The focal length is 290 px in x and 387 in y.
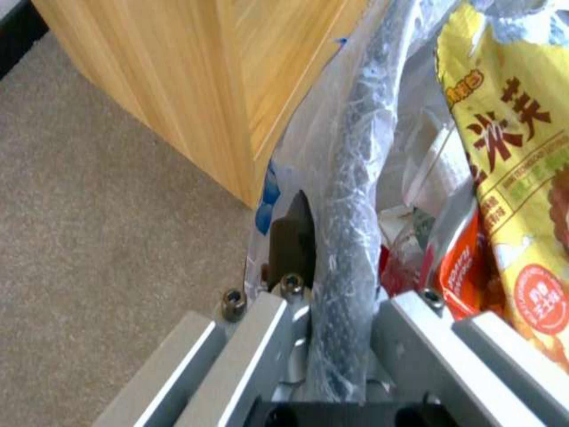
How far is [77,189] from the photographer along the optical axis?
1.496 ft

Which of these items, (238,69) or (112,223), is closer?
(238,69)

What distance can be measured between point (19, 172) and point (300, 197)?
21.58 inches

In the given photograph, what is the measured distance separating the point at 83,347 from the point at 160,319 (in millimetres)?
105

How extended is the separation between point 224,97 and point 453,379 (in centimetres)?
25.9

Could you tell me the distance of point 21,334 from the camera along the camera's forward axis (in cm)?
39.1

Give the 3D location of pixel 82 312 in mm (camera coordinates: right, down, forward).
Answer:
(-283, 101, 402)

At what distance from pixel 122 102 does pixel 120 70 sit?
10.0 centimetres

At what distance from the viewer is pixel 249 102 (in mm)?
399

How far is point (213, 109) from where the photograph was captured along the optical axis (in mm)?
307

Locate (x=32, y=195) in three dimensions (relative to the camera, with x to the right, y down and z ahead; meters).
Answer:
(-0.397, -0.025, 0.451)

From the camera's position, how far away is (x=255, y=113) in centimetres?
39.4

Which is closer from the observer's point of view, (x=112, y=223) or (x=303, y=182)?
(x=303, y=182)

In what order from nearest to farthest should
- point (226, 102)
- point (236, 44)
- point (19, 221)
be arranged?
point (236, 44) < point (226, 102) < point (19, 221)

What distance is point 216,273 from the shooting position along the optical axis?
1.387 ft

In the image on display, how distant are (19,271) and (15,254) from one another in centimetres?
2.4

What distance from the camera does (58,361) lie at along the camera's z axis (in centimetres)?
38.3

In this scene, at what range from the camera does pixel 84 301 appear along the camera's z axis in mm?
406

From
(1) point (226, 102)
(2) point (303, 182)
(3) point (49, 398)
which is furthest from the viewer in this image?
(3) point (49, 398)

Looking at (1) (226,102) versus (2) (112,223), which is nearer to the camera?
(1) (226,102)

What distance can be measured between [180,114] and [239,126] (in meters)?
0.110

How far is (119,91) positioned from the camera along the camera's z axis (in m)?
0.458

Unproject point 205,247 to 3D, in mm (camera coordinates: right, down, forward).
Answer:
(-118, 35, 434)
